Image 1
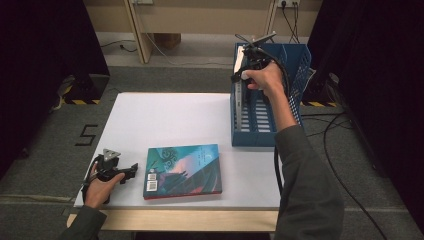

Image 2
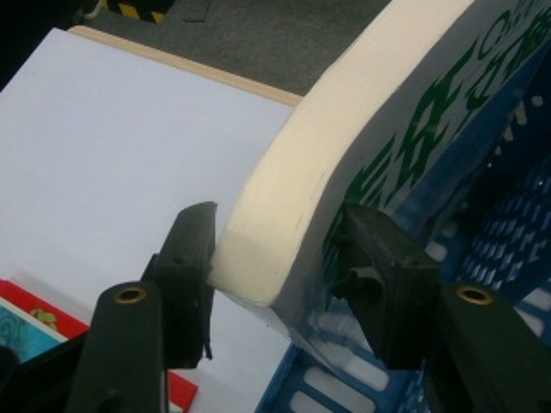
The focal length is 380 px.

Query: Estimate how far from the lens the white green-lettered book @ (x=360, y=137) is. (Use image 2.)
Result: 9.1 centimeters
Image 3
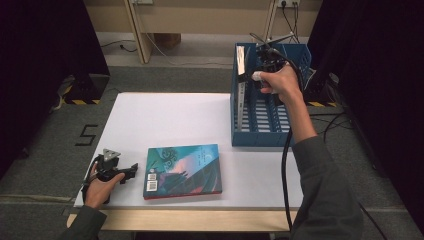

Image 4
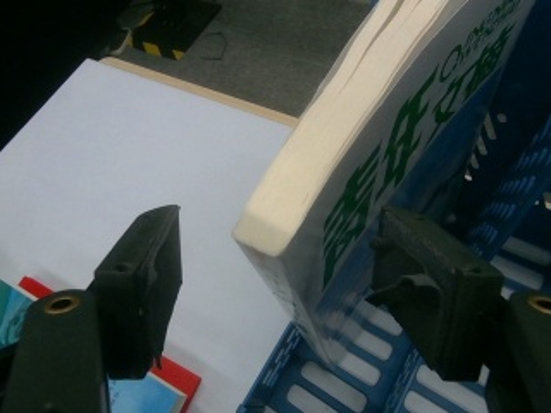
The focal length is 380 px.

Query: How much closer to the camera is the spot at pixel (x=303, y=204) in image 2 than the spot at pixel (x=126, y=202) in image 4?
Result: 35.7 centimeters
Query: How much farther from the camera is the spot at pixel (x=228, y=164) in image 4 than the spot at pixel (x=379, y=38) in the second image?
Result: 34.8 centimeters
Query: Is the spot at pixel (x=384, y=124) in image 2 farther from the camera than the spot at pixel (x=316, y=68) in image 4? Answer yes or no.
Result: No
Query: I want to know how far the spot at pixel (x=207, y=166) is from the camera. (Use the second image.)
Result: 39.6 centimeters
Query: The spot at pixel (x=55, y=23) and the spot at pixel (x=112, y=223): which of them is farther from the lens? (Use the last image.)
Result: The spot at pixel (x=55, y=23)
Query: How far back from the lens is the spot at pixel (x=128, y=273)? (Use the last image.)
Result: 6.6 centimeters
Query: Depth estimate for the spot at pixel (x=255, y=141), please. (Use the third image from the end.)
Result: 39.9 centimeters
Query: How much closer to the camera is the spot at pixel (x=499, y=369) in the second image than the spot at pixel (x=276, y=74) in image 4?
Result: 133.7 centimeters
